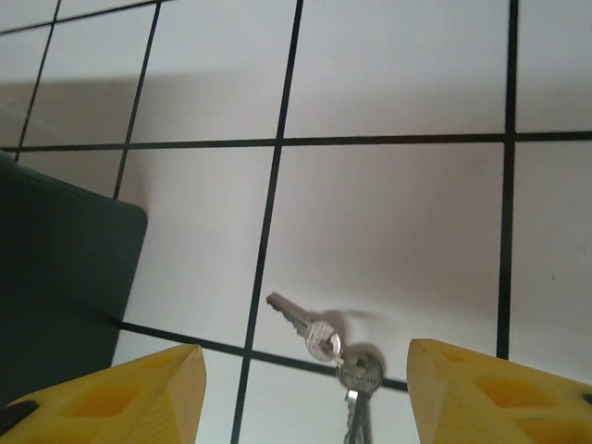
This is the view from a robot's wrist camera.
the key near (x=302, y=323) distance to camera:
157 millimeters
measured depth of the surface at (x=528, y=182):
137 millimeters
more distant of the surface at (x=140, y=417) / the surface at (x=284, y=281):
the surface at (x=284, y=281)
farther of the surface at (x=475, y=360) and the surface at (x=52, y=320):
the surface at (x=52, y=320)
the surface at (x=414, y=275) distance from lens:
145 millimeters
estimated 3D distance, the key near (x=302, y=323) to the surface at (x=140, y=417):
101 millimeters
